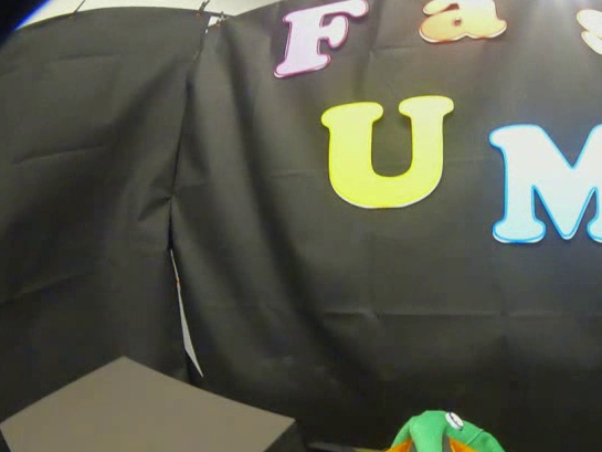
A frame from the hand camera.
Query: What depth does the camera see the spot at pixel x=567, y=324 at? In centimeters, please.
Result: 57.4
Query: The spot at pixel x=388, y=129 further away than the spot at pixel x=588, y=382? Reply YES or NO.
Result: YES
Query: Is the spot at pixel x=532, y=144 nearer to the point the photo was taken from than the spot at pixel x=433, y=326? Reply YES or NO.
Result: YES
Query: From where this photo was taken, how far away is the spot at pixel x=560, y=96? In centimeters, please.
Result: 62.2
